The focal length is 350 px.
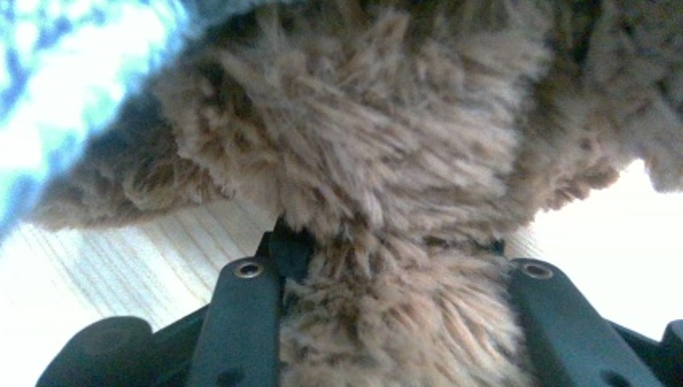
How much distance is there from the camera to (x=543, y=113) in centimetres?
6.8

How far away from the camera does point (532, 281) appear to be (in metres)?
0.067

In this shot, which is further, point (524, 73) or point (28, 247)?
point (28, 247)

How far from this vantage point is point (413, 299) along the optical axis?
2.61 inches

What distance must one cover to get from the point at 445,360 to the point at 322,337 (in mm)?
22

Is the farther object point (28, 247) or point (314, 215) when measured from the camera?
point (28, 247)

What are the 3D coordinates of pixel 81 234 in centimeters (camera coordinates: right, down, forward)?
(-10.1, 1.6, 13.5)

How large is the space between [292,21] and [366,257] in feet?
0.150

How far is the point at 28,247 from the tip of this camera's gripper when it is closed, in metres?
0.130

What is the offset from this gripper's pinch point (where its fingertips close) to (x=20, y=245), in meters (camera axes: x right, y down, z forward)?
(-0.130, 0.013, 0.019)

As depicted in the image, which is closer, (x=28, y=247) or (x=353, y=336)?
(x=353, y=336)

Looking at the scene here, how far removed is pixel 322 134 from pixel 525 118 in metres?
0.040

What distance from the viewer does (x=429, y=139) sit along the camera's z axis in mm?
65

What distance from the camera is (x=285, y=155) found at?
68 mm

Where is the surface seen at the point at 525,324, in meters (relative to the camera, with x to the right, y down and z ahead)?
(0.033, 0.023, 0.061)

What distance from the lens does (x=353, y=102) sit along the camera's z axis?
0.207 ft

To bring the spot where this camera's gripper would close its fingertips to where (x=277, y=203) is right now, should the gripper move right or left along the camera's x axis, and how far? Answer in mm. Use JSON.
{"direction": "left", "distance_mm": 22}

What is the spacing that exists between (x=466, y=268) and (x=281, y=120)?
0.047m

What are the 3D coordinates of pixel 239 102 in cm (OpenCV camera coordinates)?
(-1.9, -1.7, 6.6)

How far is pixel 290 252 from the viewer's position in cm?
7.3

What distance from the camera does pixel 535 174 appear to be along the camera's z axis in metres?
0.072

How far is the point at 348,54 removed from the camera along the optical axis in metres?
0.061

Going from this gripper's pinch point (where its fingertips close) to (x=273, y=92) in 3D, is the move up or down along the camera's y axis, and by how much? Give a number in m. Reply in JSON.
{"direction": "up", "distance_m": 0.025}
